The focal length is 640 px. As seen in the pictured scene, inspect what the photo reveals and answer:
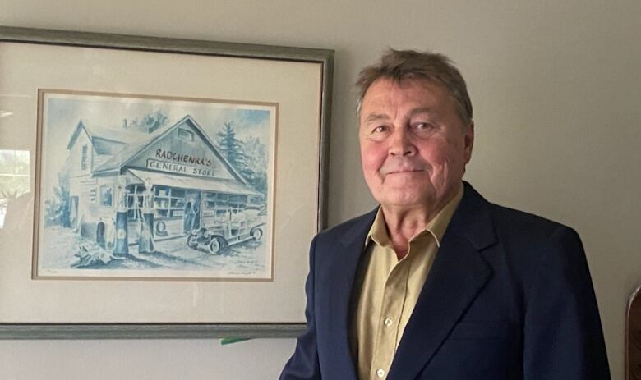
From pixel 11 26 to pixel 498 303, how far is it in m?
1.02

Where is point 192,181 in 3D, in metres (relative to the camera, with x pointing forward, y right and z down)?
(1.29, -0.26, -0.02)

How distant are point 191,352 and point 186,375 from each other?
1.9 inches

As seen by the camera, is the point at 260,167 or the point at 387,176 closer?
the point at 387,176

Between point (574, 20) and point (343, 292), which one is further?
point (574, 20)

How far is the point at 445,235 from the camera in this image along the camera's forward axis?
1.04m

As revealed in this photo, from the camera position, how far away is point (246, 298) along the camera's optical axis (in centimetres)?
131

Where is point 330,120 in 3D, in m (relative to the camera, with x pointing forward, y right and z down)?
(1.35, 0.02, -0.15)

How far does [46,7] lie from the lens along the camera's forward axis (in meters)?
1.26

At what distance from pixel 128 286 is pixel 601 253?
3.37 feet

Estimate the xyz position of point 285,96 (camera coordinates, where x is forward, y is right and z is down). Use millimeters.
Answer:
(1324, -72, -193)

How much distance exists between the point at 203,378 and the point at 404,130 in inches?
26.5

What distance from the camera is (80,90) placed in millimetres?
1249

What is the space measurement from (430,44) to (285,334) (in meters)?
0.69

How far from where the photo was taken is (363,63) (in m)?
1.37

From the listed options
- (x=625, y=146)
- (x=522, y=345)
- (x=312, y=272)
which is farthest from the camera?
(x=625, y=146)

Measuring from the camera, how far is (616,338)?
143 centimetres

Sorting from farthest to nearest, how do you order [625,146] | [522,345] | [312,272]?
1. [625,146]
2. [312,272]
3. [522,345]

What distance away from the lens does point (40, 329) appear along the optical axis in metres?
1.23

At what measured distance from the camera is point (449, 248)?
1026mm

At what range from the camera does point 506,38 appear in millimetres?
1418

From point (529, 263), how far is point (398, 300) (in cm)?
21

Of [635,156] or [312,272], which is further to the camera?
[635,156]
